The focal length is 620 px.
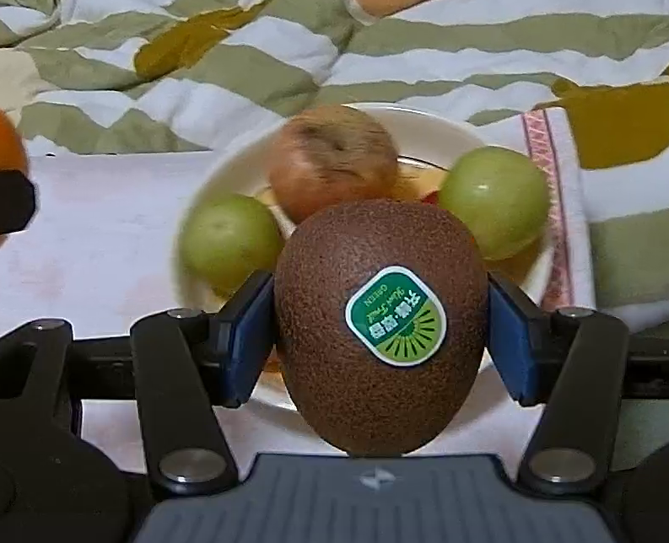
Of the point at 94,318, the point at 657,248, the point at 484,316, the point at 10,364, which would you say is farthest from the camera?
the point at 657,248

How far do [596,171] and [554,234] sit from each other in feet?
0.754

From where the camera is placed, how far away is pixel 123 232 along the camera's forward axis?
388mm

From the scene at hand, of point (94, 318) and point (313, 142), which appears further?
point (94, 318)

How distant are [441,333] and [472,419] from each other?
0.179m

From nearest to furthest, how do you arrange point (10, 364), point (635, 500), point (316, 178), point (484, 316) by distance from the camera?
point (635, 500)
point (10, 364)
point (484, 316)
point (316, 178)

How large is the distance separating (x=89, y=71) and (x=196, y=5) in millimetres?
202

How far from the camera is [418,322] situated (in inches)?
4.76

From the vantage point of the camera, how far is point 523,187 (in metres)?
0.277

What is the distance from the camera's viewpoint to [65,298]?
36.2 cm

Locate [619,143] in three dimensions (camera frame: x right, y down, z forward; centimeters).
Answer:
(24.2, -10.1, 48.9)

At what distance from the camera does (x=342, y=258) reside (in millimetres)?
126

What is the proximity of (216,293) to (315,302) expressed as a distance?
0.219 meters

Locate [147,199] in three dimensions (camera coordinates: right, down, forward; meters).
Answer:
(-0.125, -0.044, 0.405)

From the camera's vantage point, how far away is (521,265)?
0.301 metres

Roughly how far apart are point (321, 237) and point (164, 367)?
53 mm

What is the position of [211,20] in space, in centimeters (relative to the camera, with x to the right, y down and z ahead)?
(-17.9, -34.8, 82.9)

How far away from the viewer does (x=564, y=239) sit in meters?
0.328

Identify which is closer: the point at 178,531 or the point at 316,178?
the point at 178,531

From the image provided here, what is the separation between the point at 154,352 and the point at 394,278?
50 mm

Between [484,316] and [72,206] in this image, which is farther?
[72,206]

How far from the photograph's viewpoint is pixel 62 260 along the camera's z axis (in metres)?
0.381

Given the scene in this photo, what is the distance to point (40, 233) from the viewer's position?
1.307 feet
